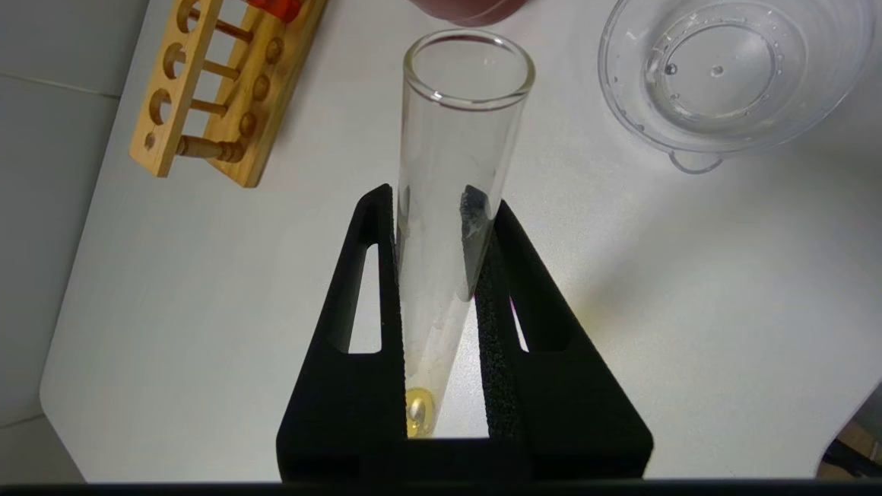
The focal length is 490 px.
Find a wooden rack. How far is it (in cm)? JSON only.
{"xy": [258, 74], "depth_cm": 36.2}
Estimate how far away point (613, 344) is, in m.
0.246
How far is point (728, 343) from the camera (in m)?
0.220
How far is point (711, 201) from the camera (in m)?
0.224
